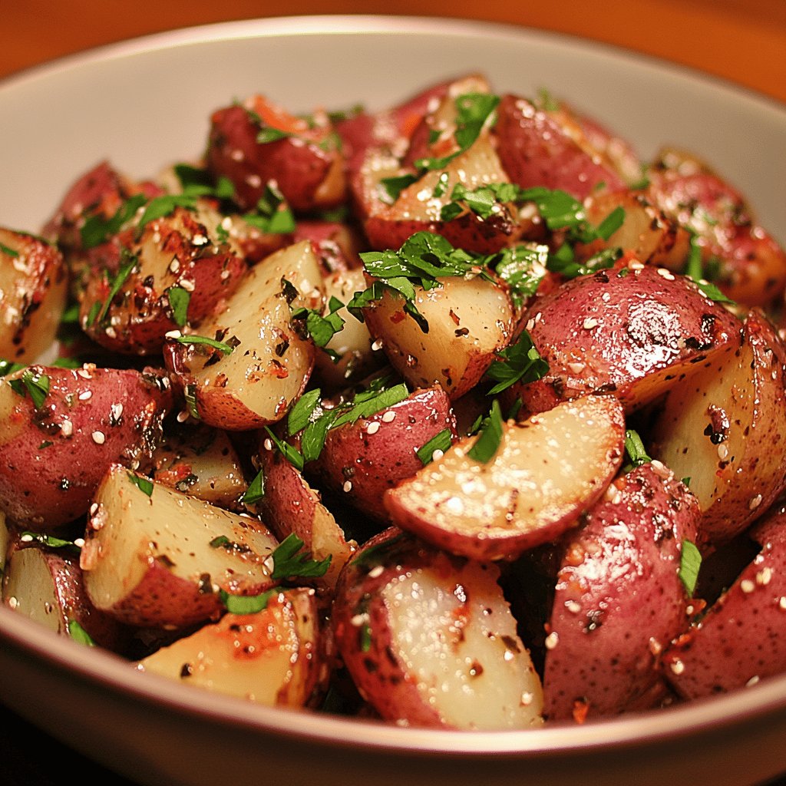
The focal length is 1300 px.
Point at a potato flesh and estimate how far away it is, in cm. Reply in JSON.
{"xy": [515, 481], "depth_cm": 24.0}
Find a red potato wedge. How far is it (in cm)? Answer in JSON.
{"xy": [619, 595], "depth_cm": 23.6}
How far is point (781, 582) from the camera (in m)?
0.24
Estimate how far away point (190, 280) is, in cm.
28.0
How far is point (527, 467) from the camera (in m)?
0.24
